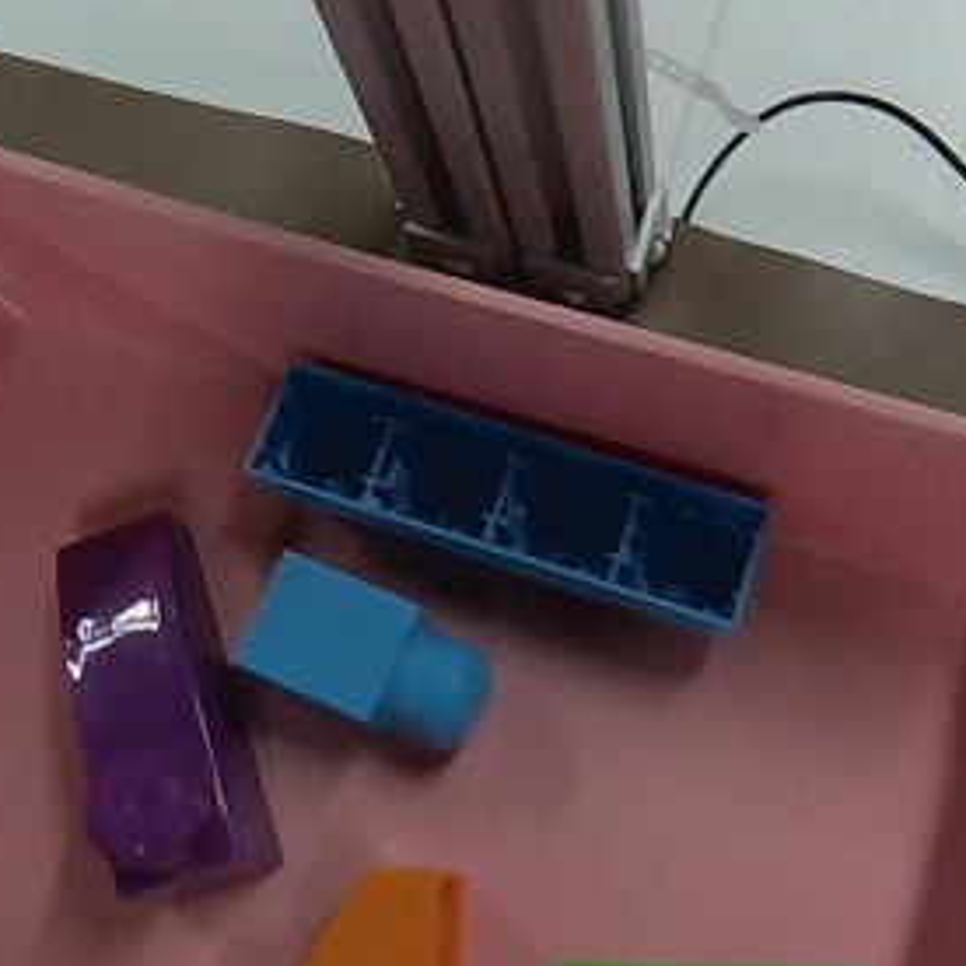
Q: For a 0.017 m opening, is the small light-blue cube narrow enough? Return a boolean.
A: false
Q: Could you estimate how far the small light-blue cube is from the camera? I need it in metres.
A: 0.395 m
Q: Please estimate the real-world length of the small light-blue cube, taking its longest visible dimension. I need it in metres.
A: 0.059 m
